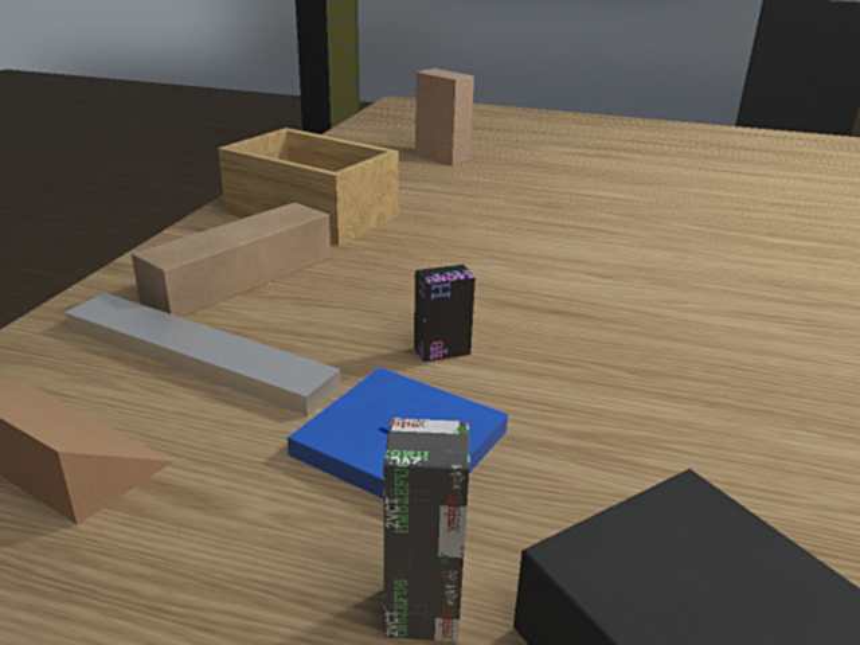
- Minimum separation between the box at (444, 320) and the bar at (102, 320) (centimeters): 6.0
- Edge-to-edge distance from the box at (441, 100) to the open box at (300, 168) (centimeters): 17.3
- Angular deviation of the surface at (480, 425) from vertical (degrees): 90
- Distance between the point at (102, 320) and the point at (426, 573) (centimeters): 32.7
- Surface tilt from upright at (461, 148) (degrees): 0
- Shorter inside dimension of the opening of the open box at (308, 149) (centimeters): 8.1
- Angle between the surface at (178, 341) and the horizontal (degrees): 0
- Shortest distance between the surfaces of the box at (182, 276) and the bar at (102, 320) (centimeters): 1.1
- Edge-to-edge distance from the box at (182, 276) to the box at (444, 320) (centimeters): 15.2
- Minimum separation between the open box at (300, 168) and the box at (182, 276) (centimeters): 1.9
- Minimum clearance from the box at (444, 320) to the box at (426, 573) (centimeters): 18.9
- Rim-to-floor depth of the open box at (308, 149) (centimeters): 5.8
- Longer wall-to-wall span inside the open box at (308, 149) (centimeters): 12.7
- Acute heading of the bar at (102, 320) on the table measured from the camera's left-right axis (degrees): 28
